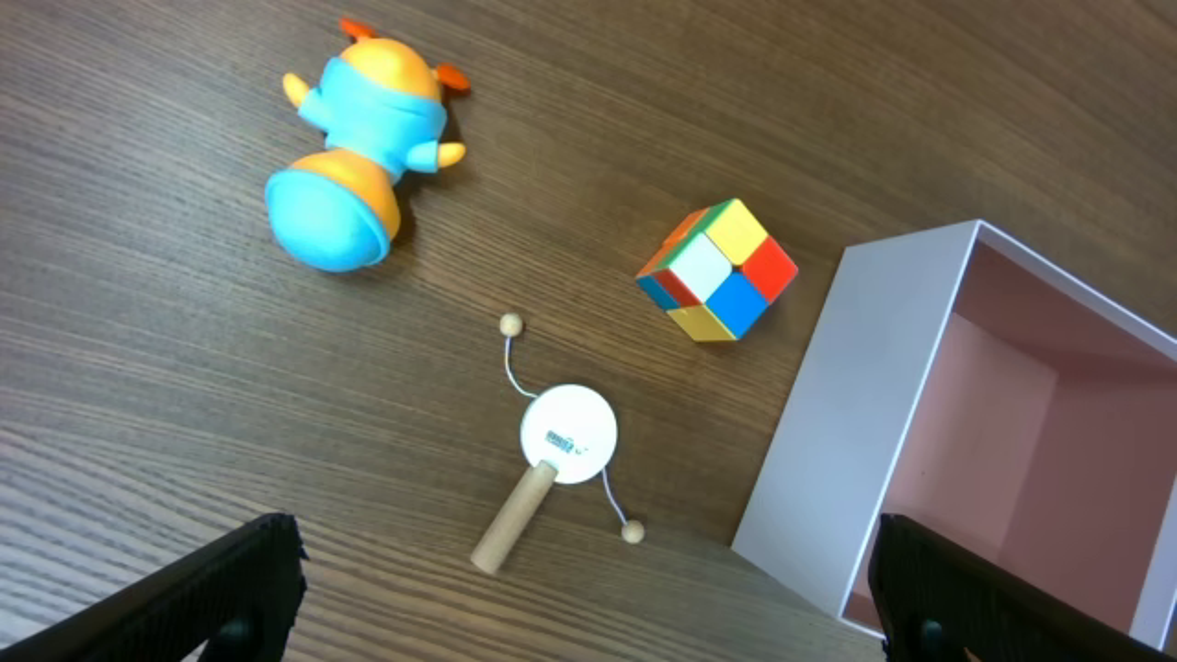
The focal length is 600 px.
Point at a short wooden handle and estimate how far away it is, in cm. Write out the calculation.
Position in the image: (525, 499)
Edges: (480, 568), (547, 463)
Apparent span = sqrt((547 - 480)^2 + (568 - 463)^2) = 125 px
True span ≈ 5.8 cm
Distance = focal length * true span / apparent span = 600 * 5.8 / 125 = 27.8 cm
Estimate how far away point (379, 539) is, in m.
0.288
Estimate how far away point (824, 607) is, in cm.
26.0
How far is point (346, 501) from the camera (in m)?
0.284
